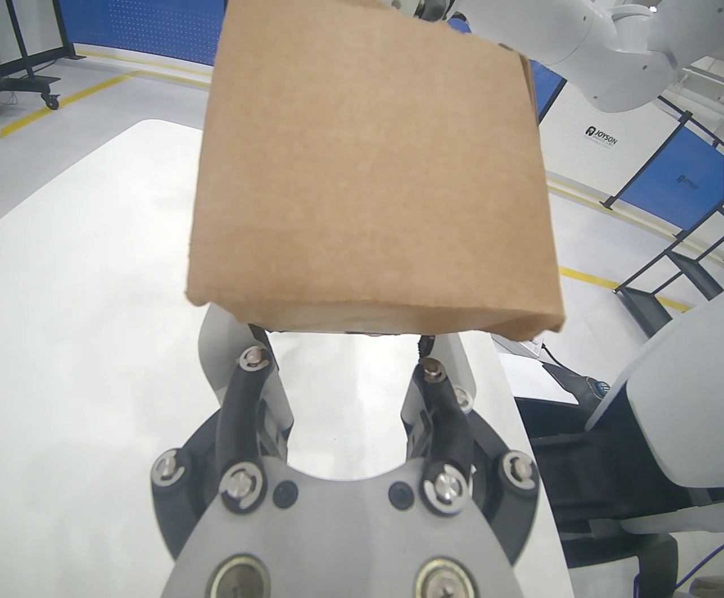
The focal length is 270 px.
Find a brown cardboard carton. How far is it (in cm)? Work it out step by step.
Position in the image: (373, 175)
Edge pixels: (200, 160), (544, 173)
Apparent size = √((544 − 200)² + (173 − 160)²) = 344 px
Real size ≈ 8.3 cm
Distance from the camera = focal length × real size ÷ apparent size = 270 × 8.3 ÷ 344 = 6.5 cm
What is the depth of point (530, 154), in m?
0.067
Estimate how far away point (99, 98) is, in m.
1.760
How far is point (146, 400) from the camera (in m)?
0.203
